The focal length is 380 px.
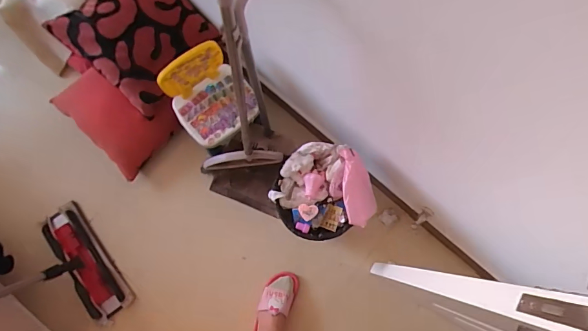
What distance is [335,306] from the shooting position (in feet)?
3.867

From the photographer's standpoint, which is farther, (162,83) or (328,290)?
(328,290)

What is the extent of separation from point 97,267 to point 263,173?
0.591 meters

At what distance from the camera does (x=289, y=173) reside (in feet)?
3.375

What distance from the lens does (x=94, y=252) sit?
118.8 cm

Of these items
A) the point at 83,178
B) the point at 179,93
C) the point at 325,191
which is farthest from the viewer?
the point at 83,178

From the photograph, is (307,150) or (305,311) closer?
(307,150)

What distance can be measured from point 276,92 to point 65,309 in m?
0.918

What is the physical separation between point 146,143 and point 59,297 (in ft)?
1.675

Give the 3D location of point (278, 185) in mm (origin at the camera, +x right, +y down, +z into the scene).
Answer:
(-42, 55, 1044)

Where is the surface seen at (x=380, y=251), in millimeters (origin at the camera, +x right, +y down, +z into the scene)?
(289, 286, 1260)

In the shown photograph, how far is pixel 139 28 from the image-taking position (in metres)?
1.128

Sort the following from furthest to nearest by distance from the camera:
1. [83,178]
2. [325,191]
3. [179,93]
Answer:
[83,178]
[179,93]
[325,191]

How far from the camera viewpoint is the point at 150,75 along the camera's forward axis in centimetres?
114.8

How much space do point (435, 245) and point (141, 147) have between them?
1.025 m

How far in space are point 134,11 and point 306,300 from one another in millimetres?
1048

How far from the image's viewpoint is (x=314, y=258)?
1237 millimetres

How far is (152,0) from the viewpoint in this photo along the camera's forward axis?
114.2 centimetres

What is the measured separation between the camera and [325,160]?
41.25 inches

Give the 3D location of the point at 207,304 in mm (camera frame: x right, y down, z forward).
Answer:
(-337, 539, 1459)

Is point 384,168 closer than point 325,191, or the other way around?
point 325,191

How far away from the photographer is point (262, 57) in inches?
47.41

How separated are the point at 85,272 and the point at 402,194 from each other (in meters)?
1.008
